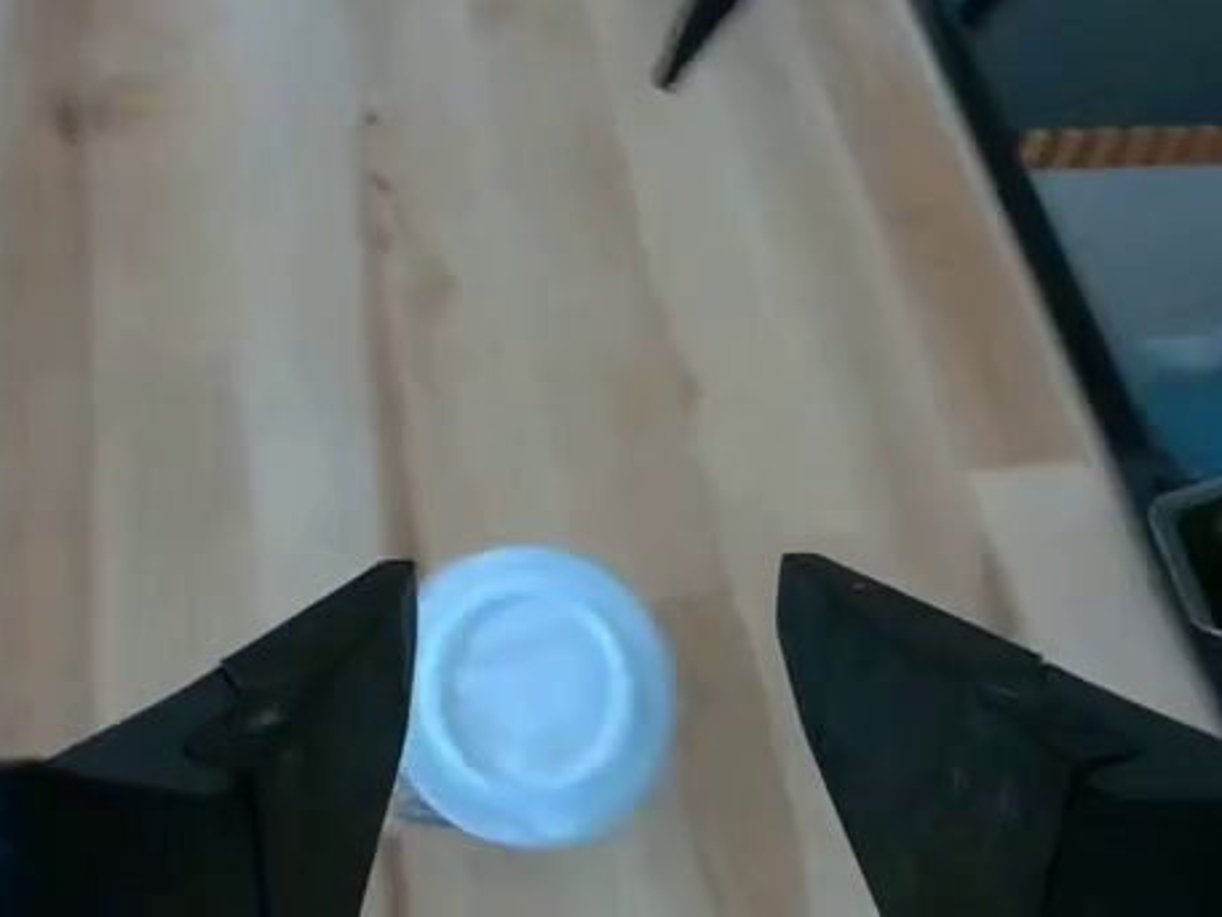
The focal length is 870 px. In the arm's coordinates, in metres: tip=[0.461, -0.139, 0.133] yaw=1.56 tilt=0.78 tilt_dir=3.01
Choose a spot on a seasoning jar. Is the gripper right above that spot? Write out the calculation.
Seasoning jar: at (520, 691)
Going straight down, the gripper lands at: (557, 637)
Offset right in the picture ≈ -0.006 m
Offset up in the picture ≈ -0.008 m
Picture right, in the arm's axes = (cos(yaw), sin(yaw)) = (cos(1.56), sin(1.56)) = (0.011, 1.000)
Picture up, in the arm's axes = (-sin(yaw), cos(yaw)) = (-1.000, 0.011)
Move = offset right × picture right + offset up × picture up = -0.006 × (0.011, 1.000) + (-0.008) × (-1.000, 0.011) = (0.008, -0.006) m
New position = tip + move = (0.461, -0.139) + (0.008, -0.006) = (0.469, -0.145) m
Distance to move = √(0.008² + (-0.006)²) = 0.010 m
Lined up (within 0.02 m)? 0.010 < 0.02, so yes
